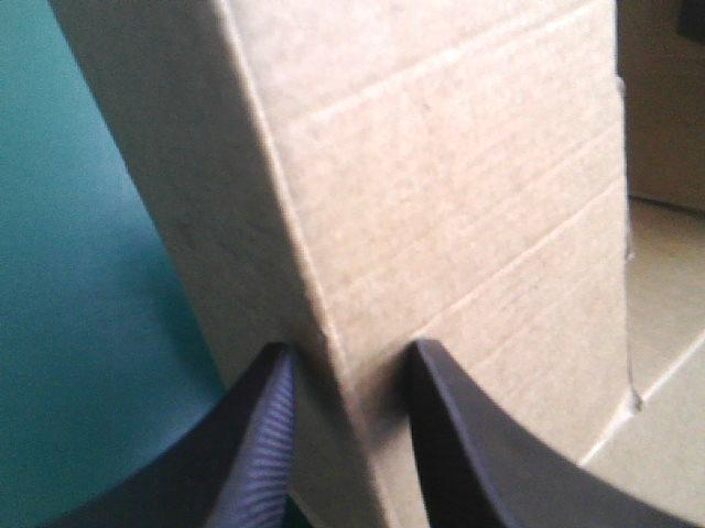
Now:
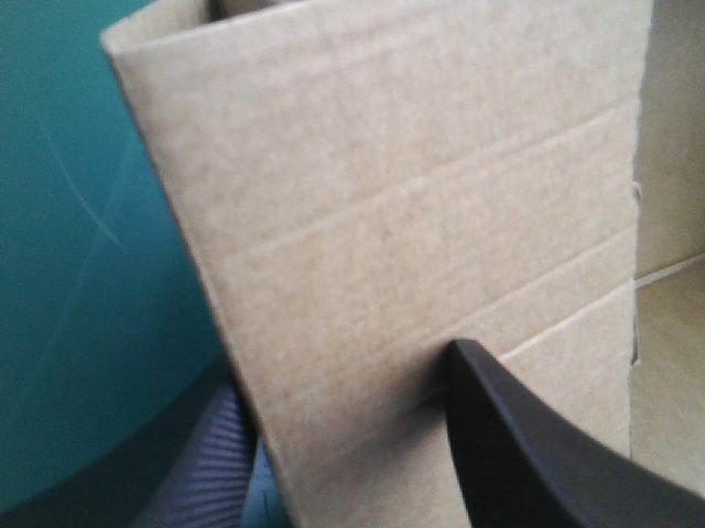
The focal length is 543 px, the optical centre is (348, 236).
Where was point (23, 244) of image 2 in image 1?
out of view
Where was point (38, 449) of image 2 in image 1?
out of view
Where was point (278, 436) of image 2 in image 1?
moved
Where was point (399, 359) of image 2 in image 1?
moved
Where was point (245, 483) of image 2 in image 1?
on the gripper
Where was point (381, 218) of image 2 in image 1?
moved
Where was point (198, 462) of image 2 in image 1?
on the gripper
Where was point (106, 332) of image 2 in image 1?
out of view
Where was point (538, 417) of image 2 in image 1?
on the gripper
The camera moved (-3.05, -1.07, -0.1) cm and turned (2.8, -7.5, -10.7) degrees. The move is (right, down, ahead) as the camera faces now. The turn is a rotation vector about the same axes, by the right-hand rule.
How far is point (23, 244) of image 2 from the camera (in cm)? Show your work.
Match in image 1: out of view, so can't triangulate
Estimated depth ≈ 27.8 cm
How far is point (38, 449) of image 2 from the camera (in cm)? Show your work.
Match in image 1: out of view, so can't triangulate
Estimated depth ≈ 27.0 cm
